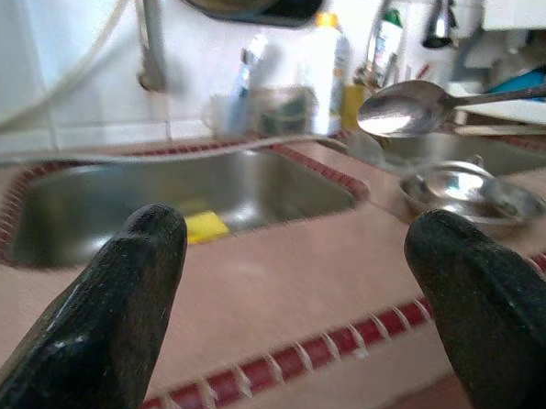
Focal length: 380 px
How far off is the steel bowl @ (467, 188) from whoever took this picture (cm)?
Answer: 42.8
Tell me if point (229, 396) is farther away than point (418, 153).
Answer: No
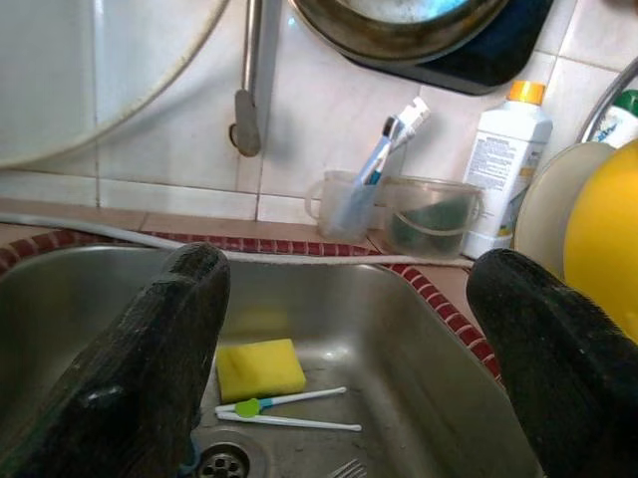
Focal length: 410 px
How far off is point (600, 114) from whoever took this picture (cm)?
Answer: 55.5
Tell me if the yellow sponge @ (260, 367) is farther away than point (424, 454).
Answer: Yes
